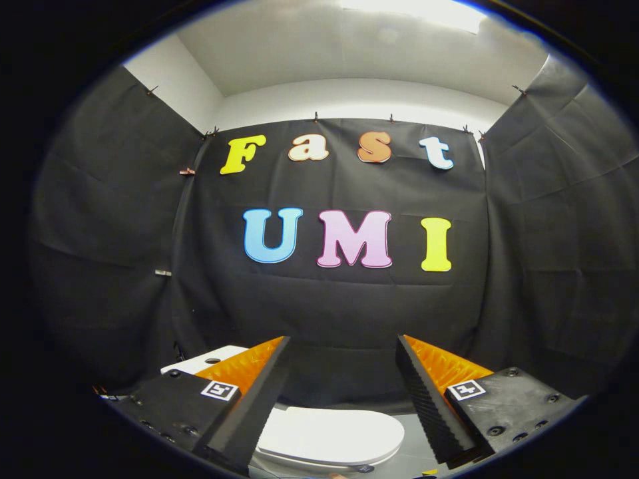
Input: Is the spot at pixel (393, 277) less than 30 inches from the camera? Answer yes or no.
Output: no
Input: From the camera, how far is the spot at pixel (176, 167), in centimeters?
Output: ~133.4 centimeters
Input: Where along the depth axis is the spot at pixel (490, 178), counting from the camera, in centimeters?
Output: ~108.0 centimeters
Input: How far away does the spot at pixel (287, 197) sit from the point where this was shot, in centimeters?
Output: ~125.1 centimeters
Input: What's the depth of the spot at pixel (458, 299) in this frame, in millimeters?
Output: ~932 millimeters
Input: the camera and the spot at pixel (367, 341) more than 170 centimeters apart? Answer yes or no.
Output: no
